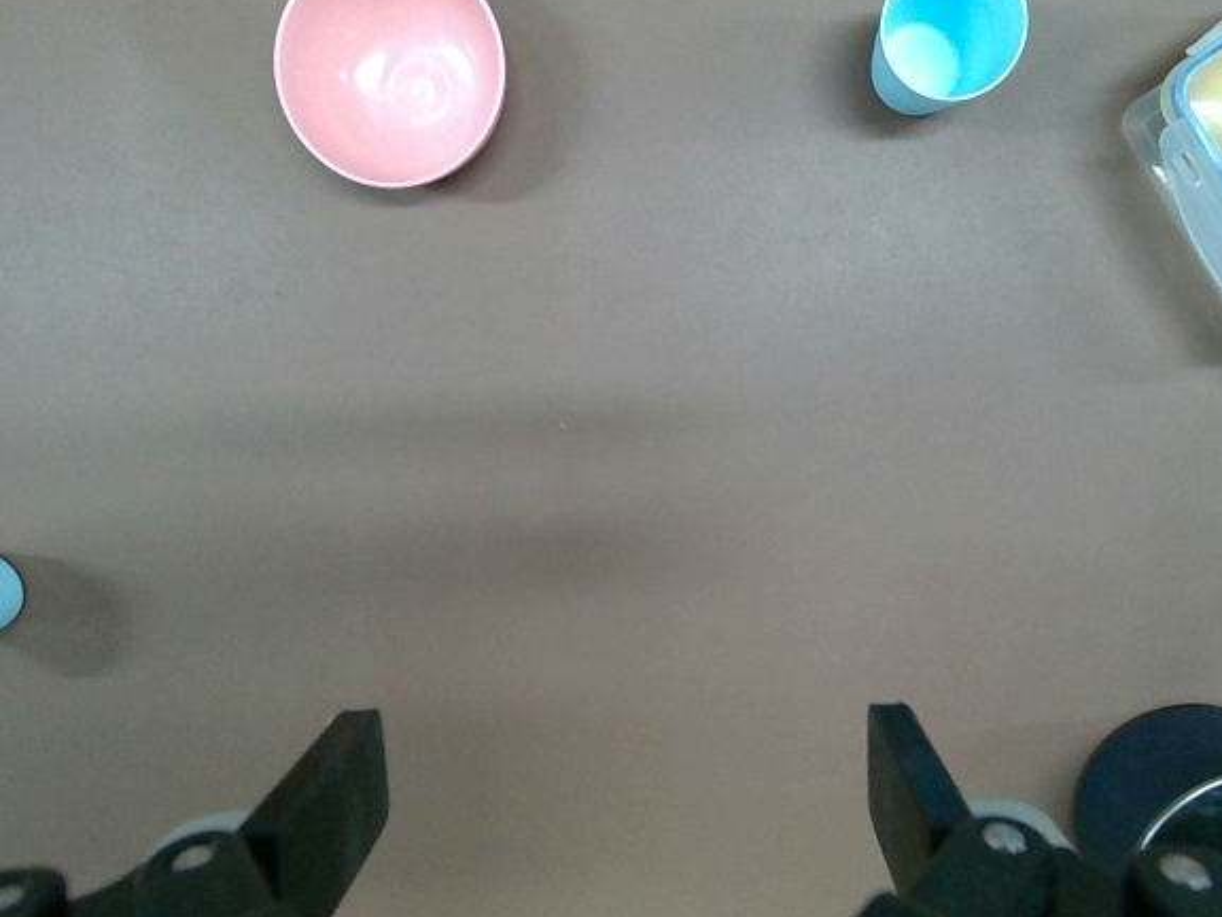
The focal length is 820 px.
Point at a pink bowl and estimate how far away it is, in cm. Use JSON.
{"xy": [389, 47], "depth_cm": 49.8}
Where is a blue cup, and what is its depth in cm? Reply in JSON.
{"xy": [955, 11], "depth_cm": 47.7}
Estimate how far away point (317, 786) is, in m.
0.121
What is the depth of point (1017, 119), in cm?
50.7
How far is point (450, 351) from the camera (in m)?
0.541
